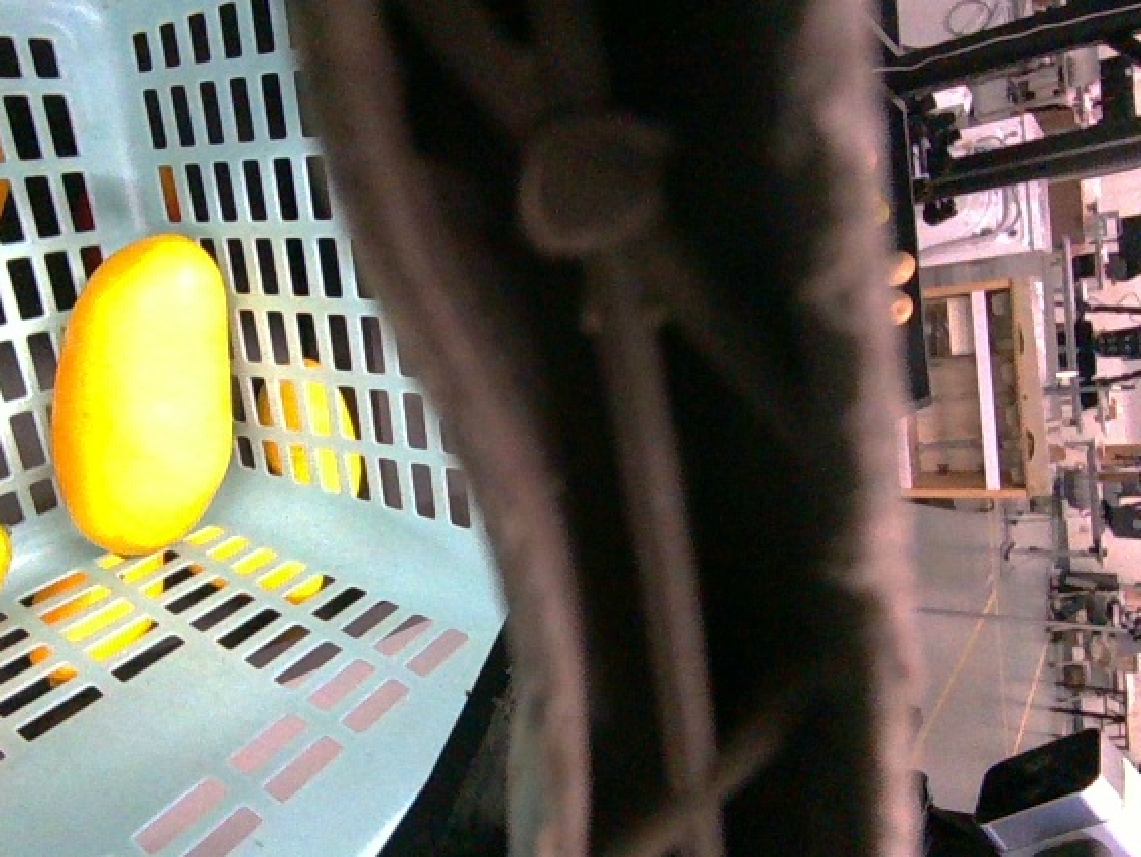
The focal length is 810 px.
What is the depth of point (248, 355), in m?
0.325
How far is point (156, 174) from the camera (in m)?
0.313
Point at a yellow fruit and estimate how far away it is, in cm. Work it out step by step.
Pixel: (144, 378)
Opposite edges: (142, 240), (142, 551)
Apparent size = 551 - 240 = 311 px
Physical size ≈ 11.5 cm
Distance from the camera = focal length * physical size / apparent size = 810 * 11.5 / 311 = 30.0 cm
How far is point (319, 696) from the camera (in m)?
0.253
